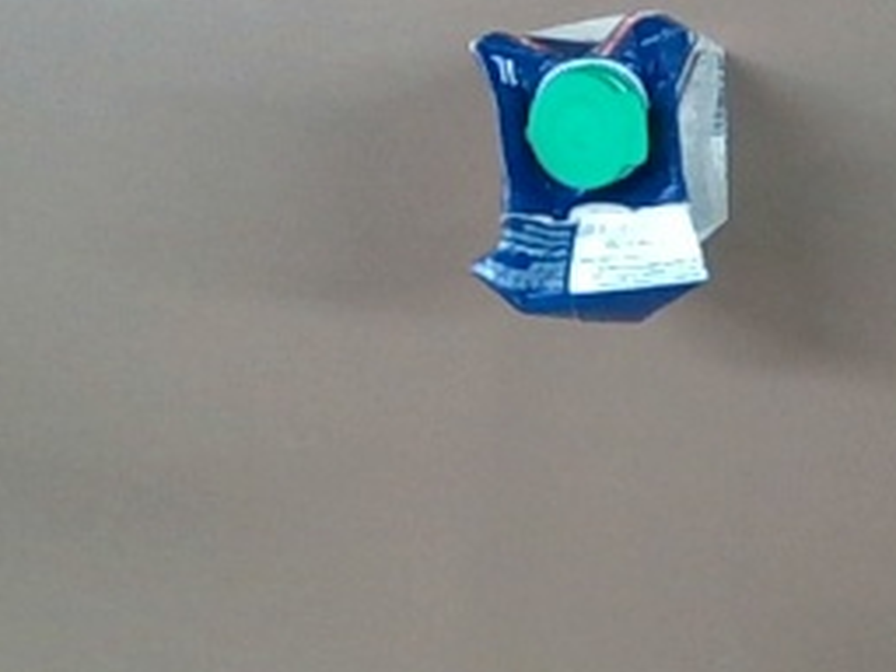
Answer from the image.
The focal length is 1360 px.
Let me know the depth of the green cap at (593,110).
approximately 35.1cm

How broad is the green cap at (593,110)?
approximately 3.1cm

